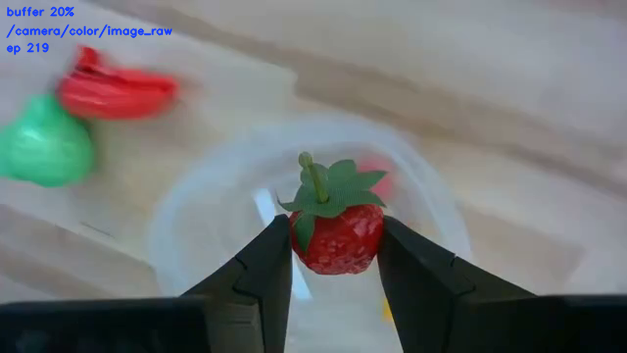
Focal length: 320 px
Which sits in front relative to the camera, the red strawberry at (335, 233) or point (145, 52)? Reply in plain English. the red strawberry at (335, 233)
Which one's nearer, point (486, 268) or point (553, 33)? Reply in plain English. The closer one is point (553, 33).
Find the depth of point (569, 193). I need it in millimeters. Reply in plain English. It's about 180 mm away.
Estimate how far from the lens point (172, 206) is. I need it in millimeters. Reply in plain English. 233 mm from the camera.
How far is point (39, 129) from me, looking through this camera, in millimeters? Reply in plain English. About 203 mm.
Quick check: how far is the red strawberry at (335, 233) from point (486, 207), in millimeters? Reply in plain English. The distance is about 139 mm.
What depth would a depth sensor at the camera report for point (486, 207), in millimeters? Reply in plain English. 191 mm or so.
